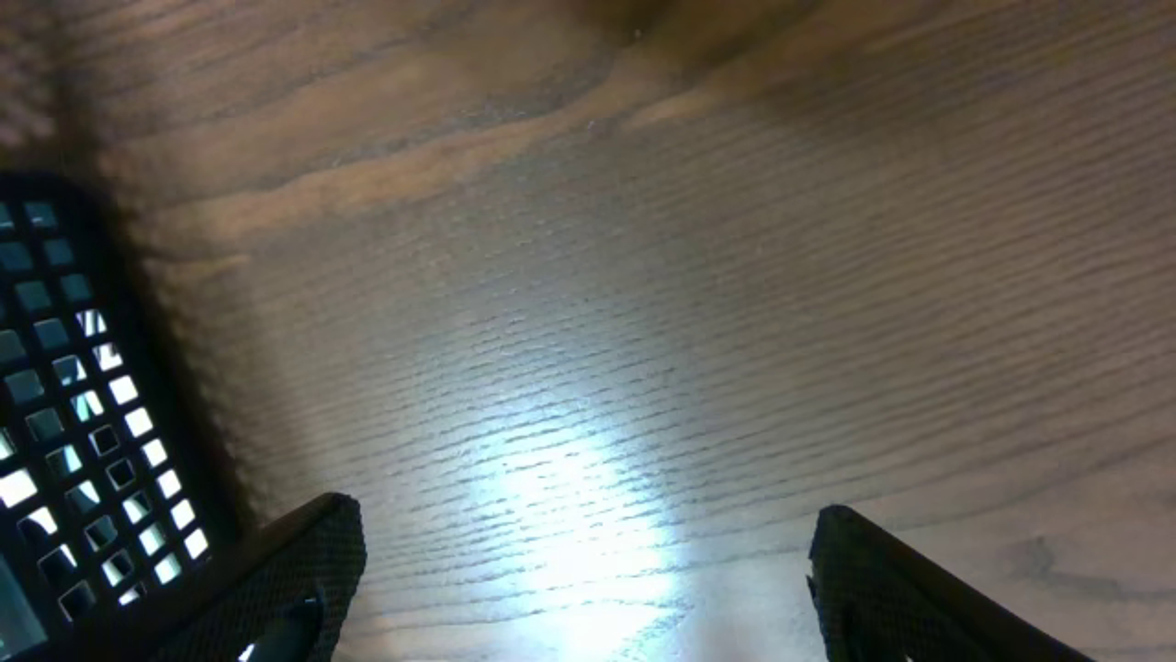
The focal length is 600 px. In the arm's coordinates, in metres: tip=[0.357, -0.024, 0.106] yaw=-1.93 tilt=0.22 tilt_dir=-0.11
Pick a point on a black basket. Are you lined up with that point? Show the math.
Black basket: pixel (120, 515)
Where the gripper would land: (603, 355)
Error right in the picture: about -0.151 m
Error up in the picture: about -0.044 m
Picture right, in the arm's axes = (cos(yaw), sin(yaw)) = (cos(-1.93), sin(-1.93)) = (-0.352, -0.936)
Picture up, in the arm's axes = (-sin(yaw), cos(yaw)) = (0.936, -0.352)
Move = error right * picture right + error up * picture up = -0.151 * (-0.352, -0.936) + (-0.044) * (0.936, -0.352) = (0.012, 0.157) m
Goal = tip + move = (0.357, -0.024) + (0.012, 0.157) = (0.369, 0.133) m
Distance to move = sqrt(0.012^2 + 0.157^2) = 0.157 m
Lined up (within 0.02 m)? 0.157 >= 0.02, so no
